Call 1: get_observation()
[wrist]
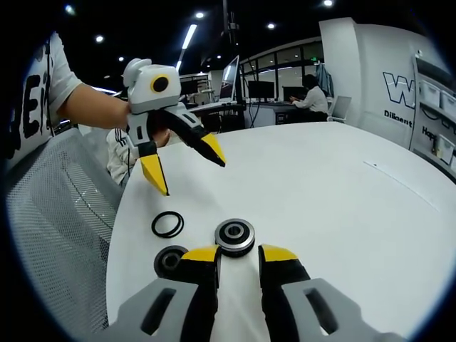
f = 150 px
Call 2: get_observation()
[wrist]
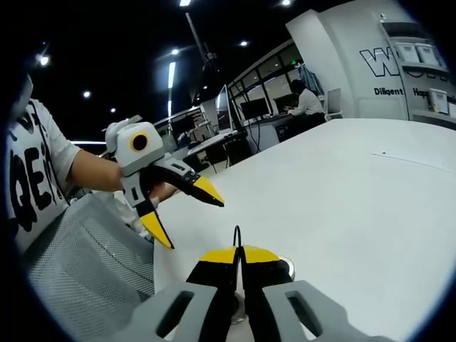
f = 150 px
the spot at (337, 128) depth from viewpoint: 60.4 cm
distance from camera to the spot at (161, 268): 20.4 cm
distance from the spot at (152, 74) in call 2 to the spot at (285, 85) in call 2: 313.7 cm
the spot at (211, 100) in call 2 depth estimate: 448.5 cm
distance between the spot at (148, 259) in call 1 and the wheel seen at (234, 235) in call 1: 10.6 cm
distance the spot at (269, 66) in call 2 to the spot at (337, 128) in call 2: 372.0 cm
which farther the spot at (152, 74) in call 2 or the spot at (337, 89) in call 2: the spot at (152, 74) in call 2
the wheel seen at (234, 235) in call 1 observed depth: 14.1 cm
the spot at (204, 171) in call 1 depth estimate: 31.1 cm
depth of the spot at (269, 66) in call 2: 318.3 cm
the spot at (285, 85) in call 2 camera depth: 309.7 cm
